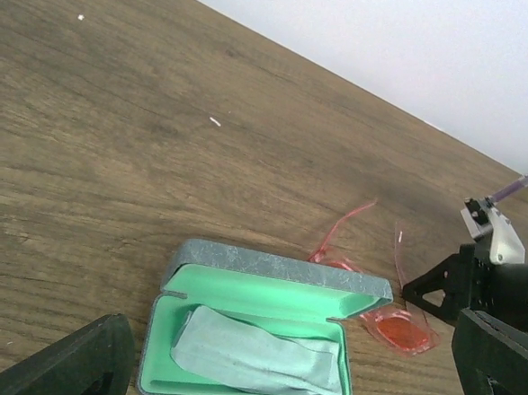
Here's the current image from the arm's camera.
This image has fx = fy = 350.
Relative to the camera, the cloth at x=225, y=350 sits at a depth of 0.255 metres.
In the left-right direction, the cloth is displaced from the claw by 0.049 metres left.
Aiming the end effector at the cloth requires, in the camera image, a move down.
